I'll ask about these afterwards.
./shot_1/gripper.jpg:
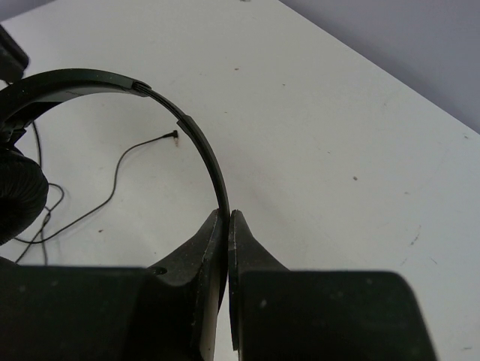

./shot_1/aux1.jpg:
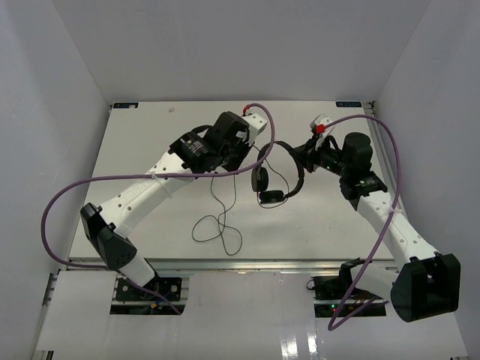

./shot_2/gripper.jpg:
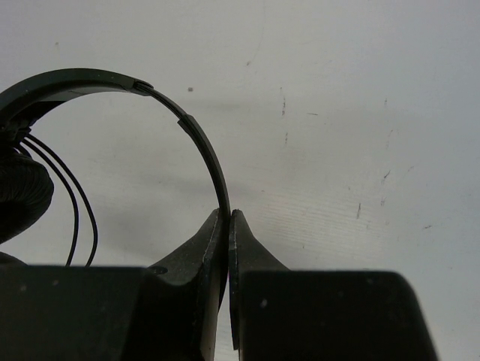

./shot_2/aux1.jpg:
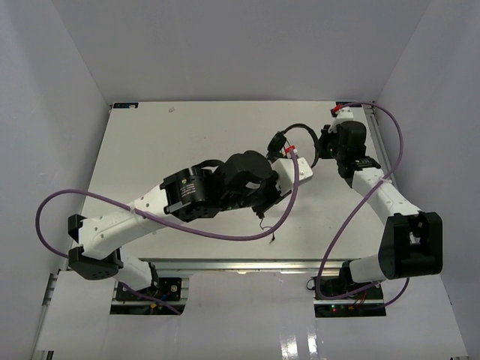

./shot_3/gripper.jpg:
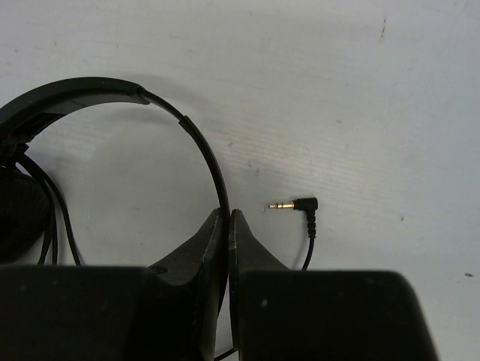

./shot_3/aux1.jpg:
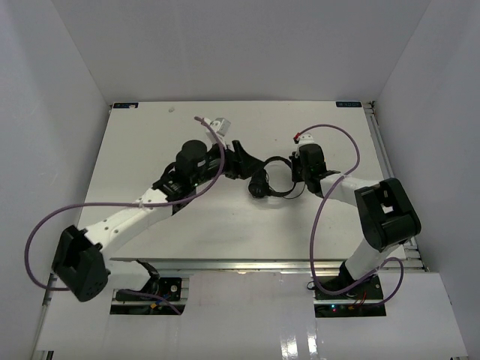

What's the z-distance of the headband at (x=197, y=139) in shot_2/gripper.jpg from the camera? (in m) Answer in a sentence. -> The camera sees the headband at (x=197, y=139) in shot_2/gripper.jpg at a depth of 0.125 m.
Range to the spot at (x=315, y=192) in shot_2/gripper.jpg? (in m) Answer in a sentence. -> The spot at (x=315, y=192) in shot_2/gripper.jpg lies at roughly 0.299 m from the camera.
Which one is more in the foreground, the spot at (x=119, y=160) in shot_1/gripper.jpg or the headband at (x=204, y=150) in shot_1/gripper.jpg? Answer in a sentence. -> Out of the spot at (x=119, y=160) in shot_1/gripper.jpg and the headband at (x=204, y=150) in shot_1/gripper.jpg, closest to the camera is the headband at (x=204, y=150) in shot_1/gripper.jpg.
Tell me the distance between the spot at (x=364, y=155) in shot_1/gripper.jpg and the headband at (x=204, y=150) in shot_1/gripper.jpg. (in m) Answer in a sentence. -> The straight-line distance between the spot at (x=364, y=155) in shot_1/gripper.jpg and the headband at (x=204, y=150) in shot_1/gripper.jpg is 0.384 m.
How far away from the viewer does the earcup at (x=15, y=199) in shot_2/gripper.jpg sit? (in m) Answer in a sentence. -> Relative to the camera, the earcup at (x=15, y=199) in shot_2/gripper.jpg sits at a depth of 0.145 m.
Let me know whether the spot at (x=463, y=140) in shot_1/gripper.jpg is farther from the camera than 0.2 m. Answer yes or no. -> yes
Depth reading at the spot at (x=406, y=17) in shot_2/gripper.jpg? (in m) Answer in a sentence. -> Along the camera's viewing axis, the spot at (x=406, y=17) in shot_2/gripper.jpg is 0.320 m out.
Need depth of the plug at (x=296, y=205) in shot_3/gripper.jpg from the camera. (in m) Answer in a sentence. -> The camera depth at the plug at (x=296, y=205) in shot_3/gripper.jpg is 0.174 m.
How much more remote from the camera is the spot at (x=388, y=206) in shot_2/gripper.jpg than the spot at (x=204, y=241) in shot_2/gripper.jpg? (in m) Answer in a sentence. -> With the spot at (x=204, y=241) in shot_2/gripper.jpg set to zero depth, the spot at (x=388, y=206) in shot_2/gripper.jpg sits at 0.186 m.
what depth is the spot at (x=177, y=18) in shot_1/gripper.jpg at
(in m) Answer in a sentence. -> The spot at (x=177, y=18) in shot_1/gripper.jpg is at a depth of 0.605 m.
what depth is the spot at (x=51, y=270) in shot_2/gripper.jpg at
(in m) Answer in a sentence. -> The camera depth at the spot at (x=51, y=270) in shot_2/gripper.jpg is 0.034 m.
